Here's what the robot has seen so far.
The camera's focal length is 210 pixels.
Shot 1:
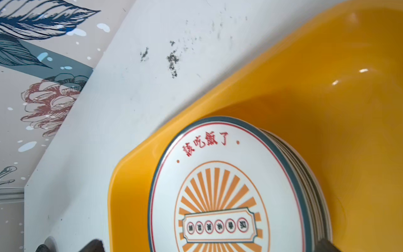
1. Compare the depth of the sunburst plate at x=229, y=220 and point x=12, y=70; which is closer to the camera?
the sunburst plate at x=229, y=220
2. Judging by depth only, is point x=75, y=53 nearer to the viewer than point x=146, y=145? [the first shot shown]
nope
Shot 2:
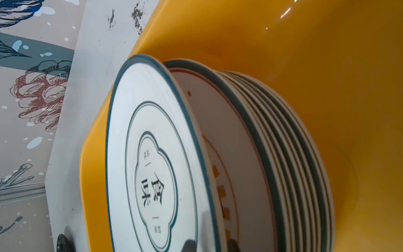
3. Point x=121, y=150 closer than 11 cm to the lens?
nope
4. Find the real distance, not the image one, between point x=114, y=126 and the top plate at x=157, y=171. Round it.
7 cm
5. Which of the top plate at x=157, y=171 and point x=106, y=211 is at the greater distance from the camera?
point x=106, y=211
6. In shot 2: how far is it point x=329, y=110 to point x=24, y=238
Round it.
105 cm
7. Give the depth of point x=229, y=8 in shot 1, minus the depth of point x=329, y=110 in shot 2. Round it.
17 cm
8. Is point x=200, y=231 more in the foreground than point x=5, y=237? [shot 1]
yep
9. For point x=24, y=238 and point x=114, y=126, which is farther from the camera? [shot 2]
point x=24, y=238
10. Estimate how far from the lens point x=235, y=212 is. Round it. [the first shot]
19 cm
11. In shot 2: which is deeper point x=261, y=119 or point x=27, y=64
point x=27, y=64
